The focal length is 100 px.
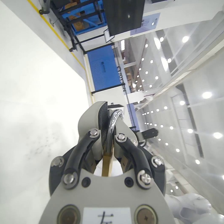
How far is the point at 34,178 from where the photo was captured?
0.792 feet

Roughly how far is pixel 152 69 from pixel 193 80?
132.54 inches

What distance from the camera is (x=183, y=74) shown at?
623.0 cm

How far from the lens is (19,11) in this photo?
1.07m

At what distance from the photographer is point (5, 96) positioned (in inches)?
8.20

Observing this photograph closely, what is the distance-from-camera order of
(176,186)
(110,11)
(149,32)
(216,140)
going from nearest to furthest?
1. (110,11)
2. (149,32)
3. (216,140)
4. (176,186)

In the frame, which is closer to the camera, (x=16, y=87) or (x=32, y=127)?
(x=16, y=87)

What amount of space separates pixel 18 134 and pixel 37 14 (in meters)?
2.20

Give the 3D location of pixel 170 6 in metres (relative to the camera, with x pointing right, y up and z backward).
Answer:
(1.526, 2.755, -2.405)

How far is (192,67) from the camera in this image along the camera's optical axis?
5553mm

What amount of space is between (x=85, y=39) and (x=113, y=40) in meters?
0.86

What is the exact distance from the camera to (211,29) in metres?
3.97

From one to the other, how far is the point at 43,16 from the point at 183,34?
6.96 meters

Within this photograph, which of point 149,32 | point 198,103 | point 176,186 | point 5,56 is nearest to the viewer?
point 5,56

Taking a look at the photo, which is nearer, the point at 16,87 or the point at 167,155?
the point at 16,87

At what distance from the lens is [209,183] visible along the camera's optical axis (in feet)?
19.95

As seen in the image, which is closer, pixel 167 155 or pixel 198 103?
pixel 198 103

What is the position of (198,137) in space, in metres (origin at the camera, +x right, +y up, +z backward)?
(5.760, -1.709, -6.530)

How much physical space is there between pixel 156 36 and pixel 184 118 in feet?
20.25

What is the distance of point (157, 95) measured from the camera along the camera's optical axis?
28.875ft

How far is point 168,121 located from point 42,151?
9969 millimetres

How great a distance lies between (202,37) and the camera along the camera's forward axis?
4.50 m

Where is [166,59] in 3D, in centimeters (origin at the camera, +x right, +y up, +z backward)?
(378.1, 369.0, -696.8)
